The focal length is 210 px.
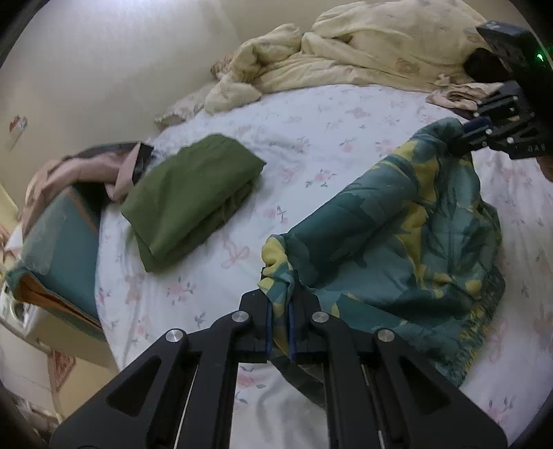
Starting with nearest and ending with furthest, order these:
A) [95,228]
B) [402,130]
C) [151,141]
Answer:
[402,130] < [95,228] < [151,141]

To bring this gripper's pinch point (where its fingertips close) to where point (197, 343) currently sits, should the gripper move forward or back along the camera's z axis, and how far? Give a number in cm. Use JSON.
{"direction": "back", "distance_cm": 6.5}

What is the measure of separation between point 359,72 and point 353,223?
0.671 m

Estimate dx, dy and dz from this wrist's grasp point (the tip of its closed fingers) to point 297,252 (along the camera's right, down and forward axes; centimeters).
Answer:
(1.2, -1.6, -0.2)

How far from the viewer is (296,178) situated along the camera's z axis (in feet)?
1.186

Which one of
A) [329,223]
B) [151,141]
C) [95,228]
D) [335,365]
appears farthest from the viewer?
[151,141]

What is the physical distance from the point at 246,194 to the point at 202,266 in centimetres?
14.6

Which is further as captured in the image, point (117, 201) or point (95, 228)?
point (117, 201)

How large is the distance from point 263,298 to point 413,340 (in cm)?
10.1

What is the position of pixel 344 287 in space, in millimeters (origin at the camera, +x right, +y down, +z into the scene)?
(44, 44, 132)

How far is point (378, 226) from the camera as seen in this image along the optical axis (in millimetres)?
139

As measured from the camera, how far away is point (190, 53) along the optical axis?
1.071 metres

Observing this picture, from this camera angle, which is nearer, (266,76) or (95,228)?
(95,228)

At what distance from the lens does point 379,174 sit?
0.451 ft

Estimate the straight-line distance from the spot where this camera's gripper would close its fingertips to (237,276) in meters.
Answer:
0.149

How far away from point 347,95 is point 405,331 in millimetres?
610

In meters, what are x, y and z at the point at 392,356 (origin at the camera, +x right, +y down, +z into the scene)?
(0.038, 0.045, 0.053)

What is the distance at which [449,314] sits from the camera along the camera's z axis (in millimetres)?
110

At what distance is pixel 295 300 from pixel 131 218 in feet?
1.142

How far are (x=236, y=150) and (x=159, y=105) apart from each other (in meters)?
1.234

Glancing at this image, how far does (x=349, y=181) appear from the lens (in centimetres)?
31.4

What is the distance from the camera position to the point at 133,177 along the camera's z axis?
1.902 feet

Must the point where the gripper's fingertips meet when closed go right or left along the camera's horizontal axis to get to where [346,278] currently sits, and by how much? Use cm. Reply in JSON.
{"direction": "right", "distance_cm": 4.7}

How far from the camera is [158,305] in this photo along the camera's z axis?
0.266 meters

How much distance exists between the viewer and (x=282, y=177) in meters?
0.375

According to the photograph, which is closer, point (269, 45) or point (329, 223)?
point (329, 223)

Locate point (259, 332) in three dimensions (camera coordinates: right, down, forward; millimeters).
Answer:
(-7, 42, 74)
